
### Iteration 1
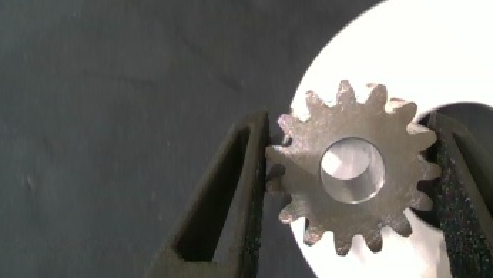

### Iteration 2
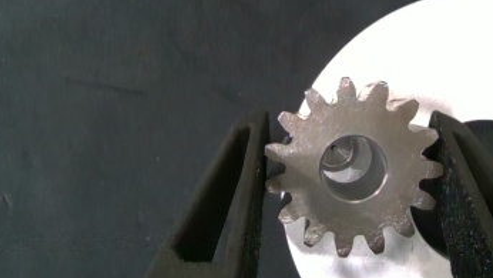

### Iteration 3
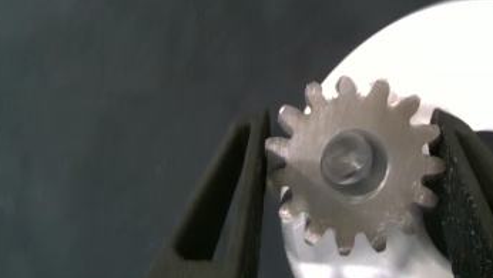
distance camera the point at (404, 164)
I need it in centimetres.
Its depth is about 10.3 cm.
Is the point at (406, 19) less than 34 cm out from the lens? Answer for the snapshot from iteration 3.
Yep.
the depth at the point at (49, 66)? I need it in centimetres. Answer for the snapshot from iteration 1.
Depth: 19.7 cm.
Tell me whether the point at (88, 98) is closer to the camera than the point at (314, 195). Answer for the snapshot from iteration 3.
Nope.
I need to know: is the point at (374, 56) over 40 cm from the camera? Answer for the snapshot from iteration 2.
Nope.
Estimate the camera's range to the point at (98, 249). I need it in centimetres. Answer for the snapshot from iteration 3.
Looks like 17.6 cm.
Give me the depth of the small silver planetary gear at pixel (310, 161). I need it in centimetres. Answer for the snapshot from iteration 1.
It's 10.6 cm away.
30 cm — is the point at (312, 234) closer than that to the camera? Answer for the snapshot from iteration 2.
Yep.
